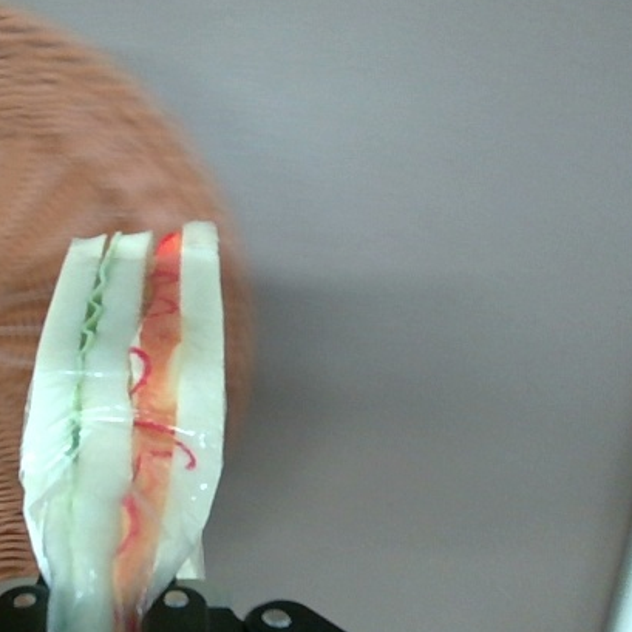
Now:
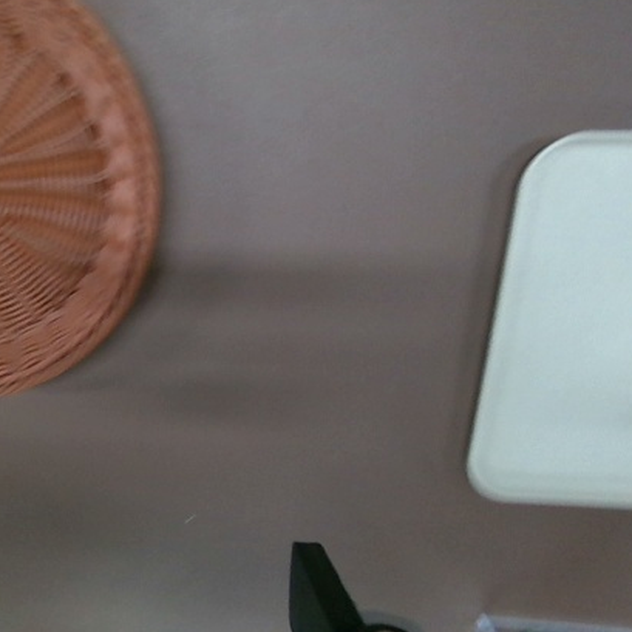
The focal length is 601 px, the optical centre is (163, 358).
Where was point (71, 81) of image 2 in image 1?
[123, 199]
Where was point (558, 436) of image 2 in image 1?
out of view
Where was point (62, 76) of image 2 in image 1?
[111, 193]
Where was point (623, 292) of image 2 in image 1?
out of view
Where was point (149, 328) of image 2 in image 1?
hidden
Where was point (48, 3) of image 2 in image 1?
[108, 105]
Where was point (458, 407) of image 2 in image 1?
[590, 623]
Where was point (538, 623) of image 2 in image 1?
out of view
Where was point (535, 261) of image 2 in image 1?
out of view
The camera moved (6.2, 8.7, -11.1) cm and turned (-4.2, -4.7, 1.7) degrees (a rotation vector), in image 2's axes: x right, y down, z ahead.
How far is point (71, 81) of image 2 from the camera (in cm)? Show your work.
In image 1: (123, 199)
Lens distortion: small
With the camera's turn undone = (123, 199) rotated by (4.2, 4.7, -1.7) degrees = (167, 152)
Parallax in x = 167 - 71 = 96 px
Pixels from centre = 167 - 163 = 4 px
Depth = (focal length × move right - pixels from centre × move ahead) / parallax = (601 × 6.2 - 4 × (-11.1)) / 96 = (3726.2 - (-44.4)) / 96 = 3770.6 / 96 = 39.3 cm
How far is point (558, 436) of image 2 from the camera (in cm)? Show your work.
In image 1: out of view, so can't triangulate
Estimated depth ≈ 44.7 cm
